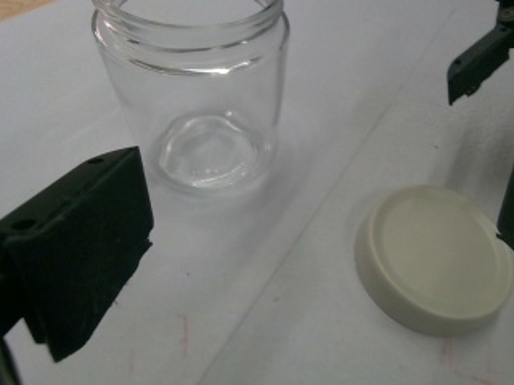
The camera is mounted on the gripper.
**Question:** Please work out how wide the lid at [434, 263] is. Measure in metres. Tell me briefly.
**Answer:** The real-world width of the lid at [434, 263] is close to 0.078m.

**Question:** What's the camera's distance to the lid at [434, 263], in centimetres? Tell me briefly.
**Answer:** Measured from the camera, the lid at [434, 263] is 17.9cm away.

